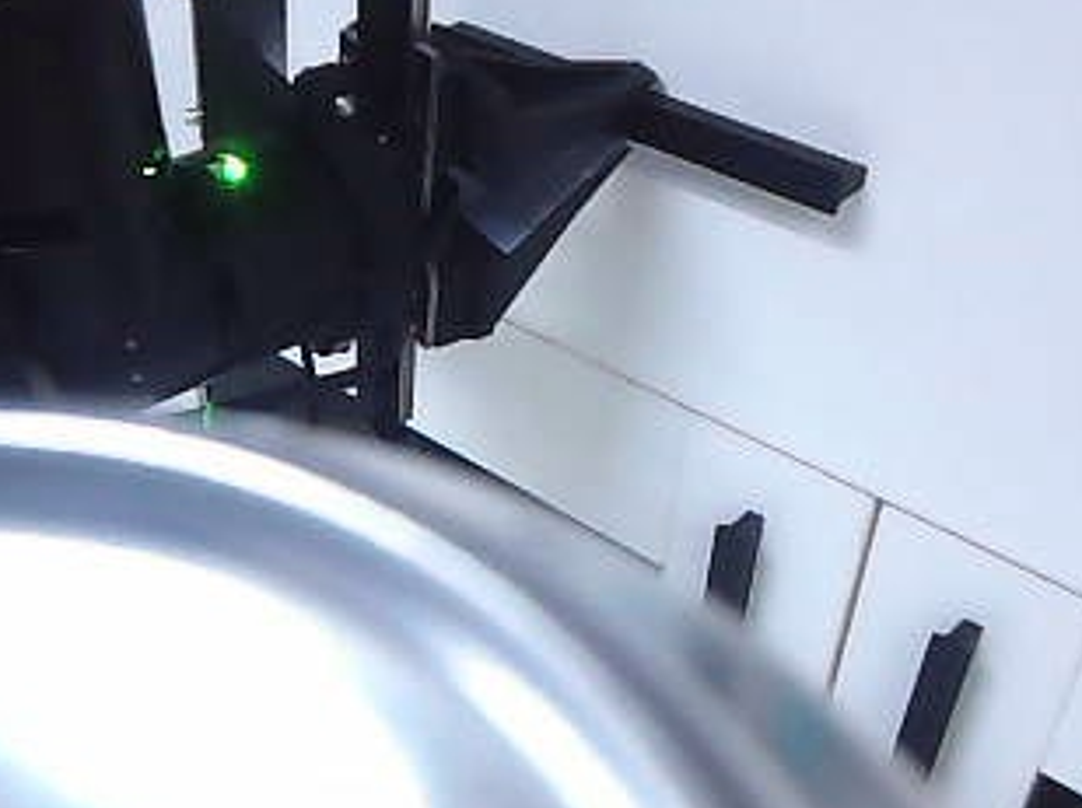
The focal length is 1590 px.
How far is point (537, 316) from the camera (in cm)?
55.6
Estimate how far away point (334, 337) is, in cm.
43.3
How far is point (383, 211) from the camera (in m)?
0.422
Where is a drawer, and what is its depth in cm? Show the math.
Position in the image: (929, 585)
Edge pixels: (846, 649), (1050, 733)
Span in pixels = √((1050 − 846)² + (733 − 649)²) = 221 px
Actual span ≈ 6.7 cm
Distance from the camera = focal length × actual span ÷ span in pixels = 1590 × 6.7 ÷ 221 = 48.2 cm
